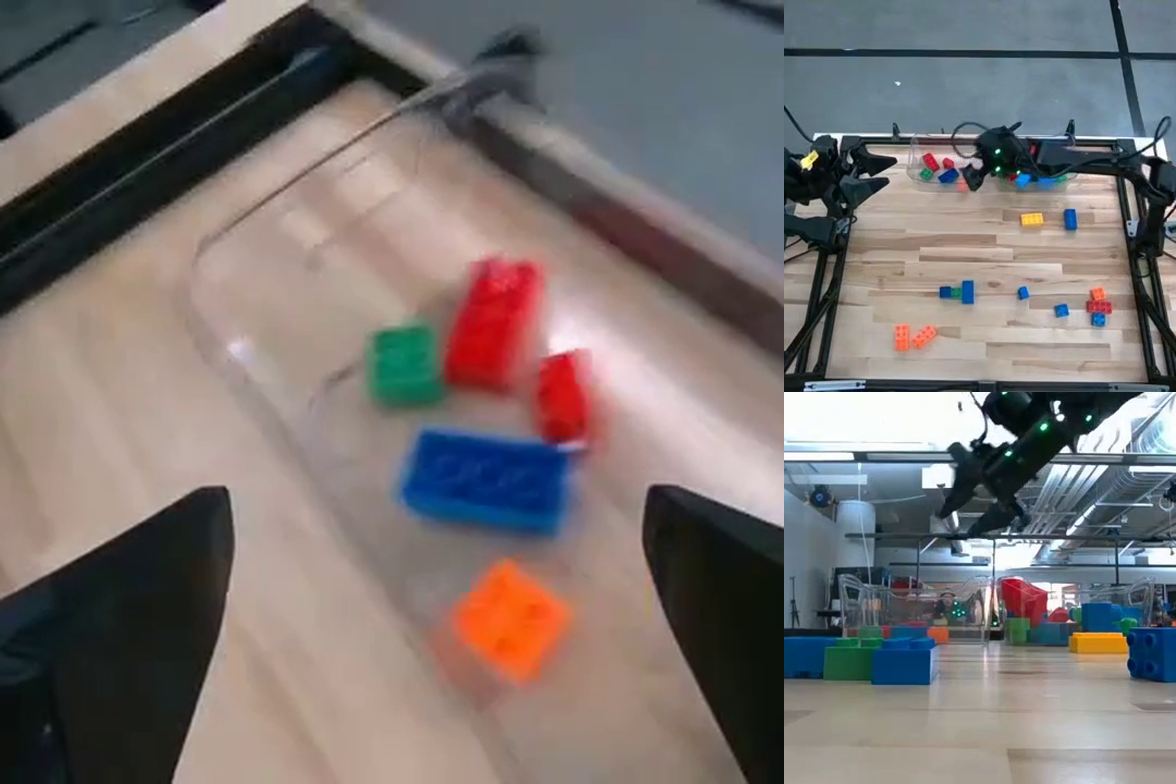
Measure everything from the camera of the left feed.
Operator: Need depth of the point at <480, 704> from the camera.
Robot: about 10 in
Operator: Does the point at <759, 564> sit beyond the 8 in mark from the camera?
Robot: nope
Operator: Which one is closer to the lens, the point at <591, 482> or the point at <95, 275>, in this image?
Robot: the point at <591, 482>
